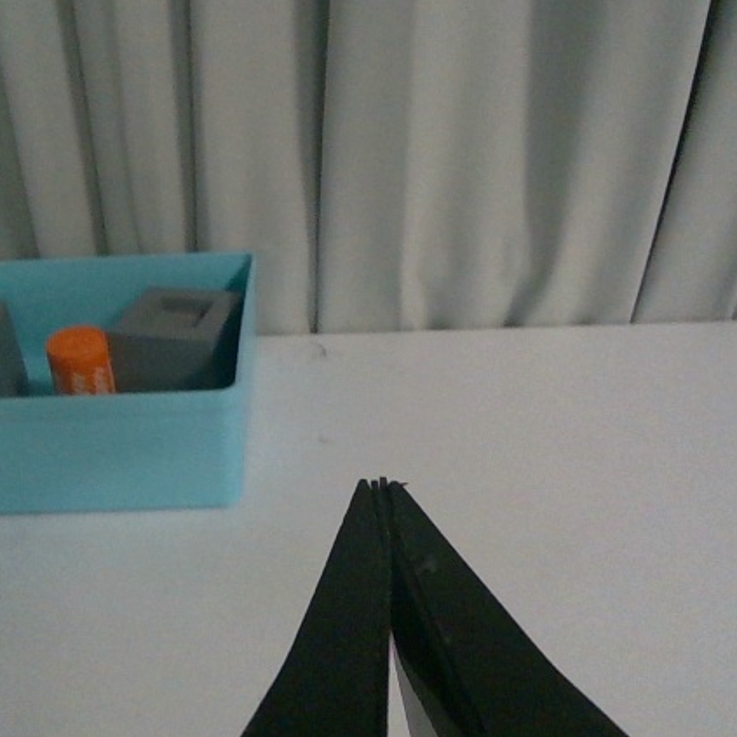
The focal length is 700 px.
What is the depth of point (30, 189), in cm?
61.0
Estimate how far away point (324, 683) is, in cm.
6.4
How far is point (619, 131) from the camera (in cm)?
58.3
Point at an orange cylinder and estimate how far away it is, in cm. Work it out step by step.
Location: (79, 358)
Edge pixels: (50, 366), (109, 357)
Apparent size = √((109 − 50)² + (366 − 357)²) = 60 px
Physical size ≈ 4.3 cm
Depth = focal length × physical size ÷ apparent size = 700 × 4.3 ÷ 60 = 50.2 cm
